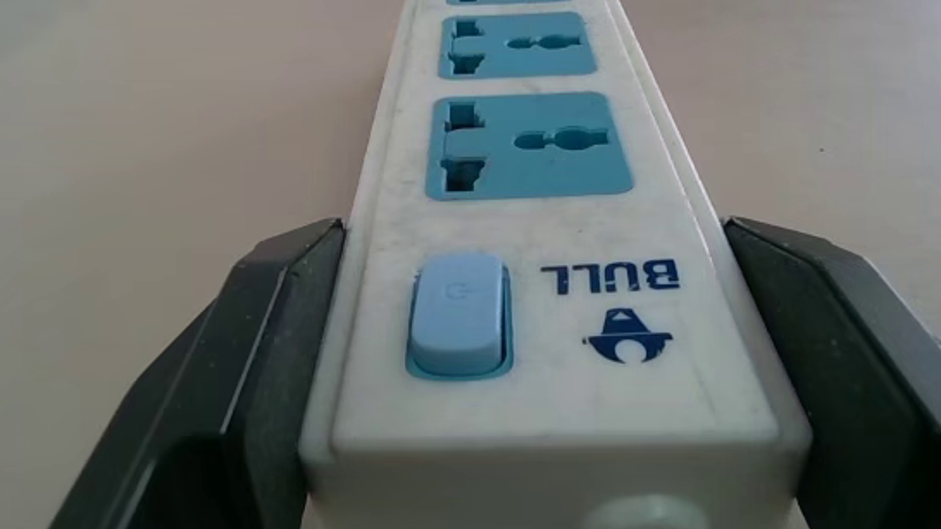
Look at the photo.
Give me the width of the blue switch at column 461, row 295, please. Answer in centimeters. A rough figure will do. It's about 1 centimeter across.
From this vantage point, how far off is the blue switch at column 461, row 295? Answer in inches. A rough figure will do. 3 inches, roughly.
